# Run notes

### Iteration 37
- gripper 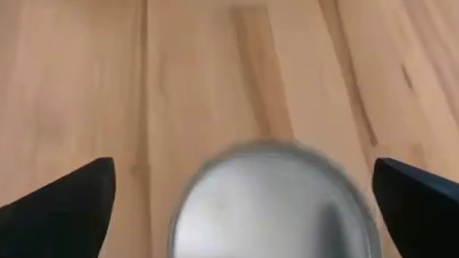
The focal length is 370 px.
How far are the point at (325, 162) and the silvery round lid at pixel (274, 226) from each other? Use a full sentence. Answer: The segment joining the point at (325, 162) and the silvery round lid at pixel (274, 226) has a length of 1.1 in.
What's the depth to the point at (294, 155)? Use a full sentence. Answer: In camera coordinates, the point at (294, 155) has a depth of 5.1 in.

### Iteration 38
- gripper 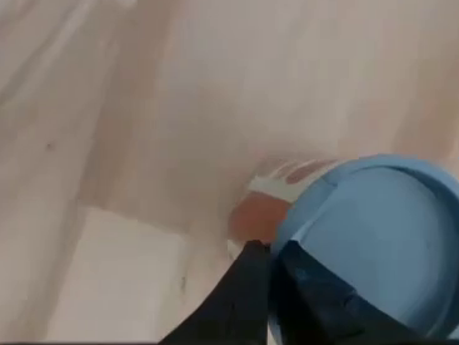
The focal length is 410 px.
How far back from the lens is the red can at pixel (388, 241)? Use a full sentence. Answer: From the viewpoint of this photo, the red can at pixel (388, 241) is 4.6 in away.
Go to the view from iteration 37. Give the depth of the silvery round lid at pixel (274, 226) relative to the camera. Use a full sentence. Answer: From where the picture was taken, the silvery round lid at pixel (274, 226) is about 4.8 in away.
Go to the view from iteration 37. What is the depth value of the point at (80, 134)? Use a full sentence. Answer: The point at (80, 134) sits 9.2 in from the camera.
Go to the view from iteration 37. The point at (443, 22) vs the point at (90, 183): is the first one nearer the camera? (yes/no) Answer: No.
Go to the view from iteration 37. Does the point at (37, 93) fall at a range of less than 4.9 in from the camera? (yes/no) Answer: No.
